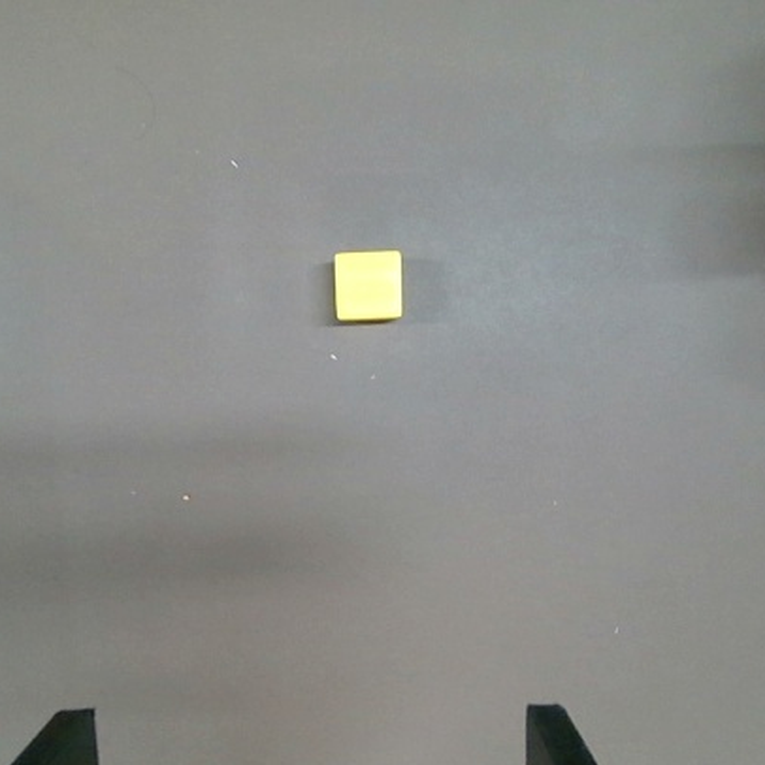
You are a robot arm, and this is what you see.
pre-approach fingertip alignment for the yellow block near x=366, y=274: right 1in, then up 6in
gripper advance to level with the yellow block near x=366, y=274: 16in
